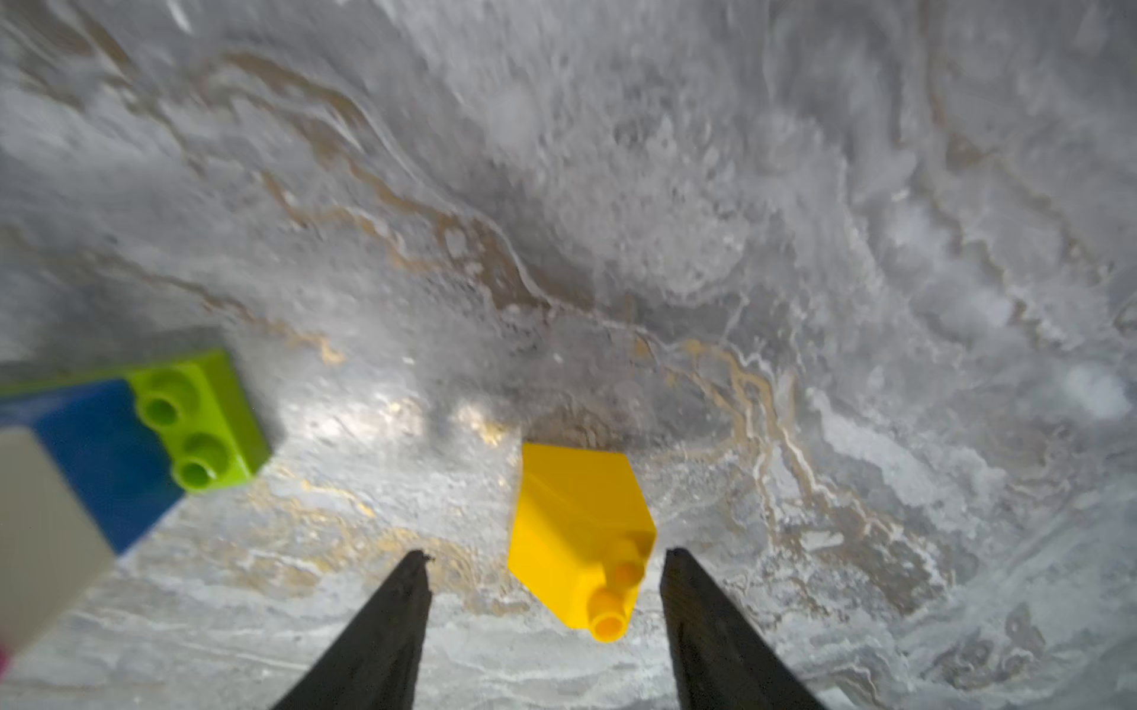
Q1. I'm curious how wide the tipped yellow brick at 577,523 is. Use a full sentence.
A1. The estimated width of the tipped yellow brick at 577,523 is 3.6 cm.

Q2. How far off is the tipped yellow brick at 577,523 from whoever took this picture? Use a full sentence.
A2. The camera is separated from the tipped yellow brick at 577,523 by 9.3 cm.

